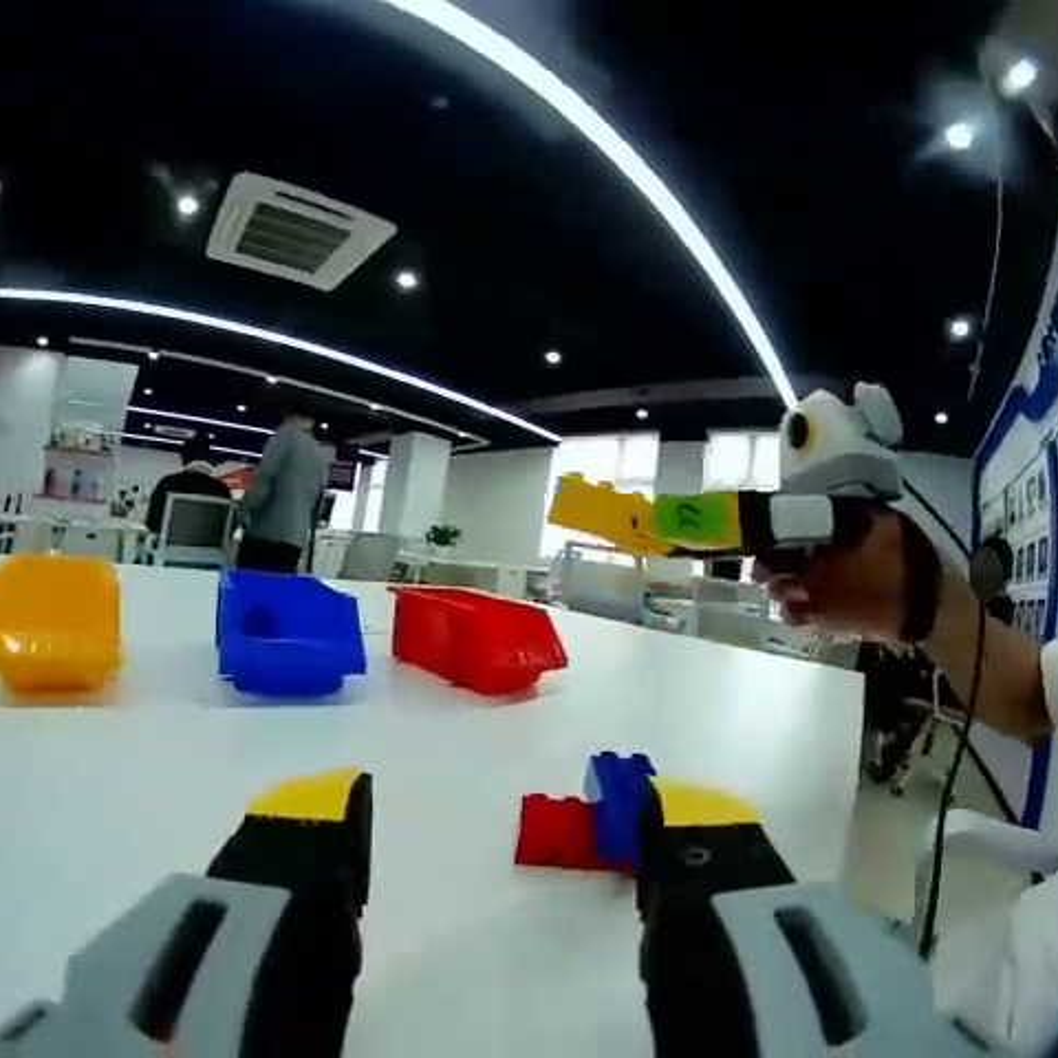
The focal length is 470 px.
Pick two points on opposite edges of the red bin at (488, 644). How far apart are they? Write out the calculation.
Real size ≈ 18.7 cm
Opposite edges: (394, 620), (565, 663)
Size in pixels = sqrt((565 - 394)^2 + (663 - 620)^2) = 176 px
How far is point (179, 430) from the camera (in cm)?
493.0
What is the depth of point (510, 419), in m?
5.200
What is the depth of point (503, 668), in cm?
41.6
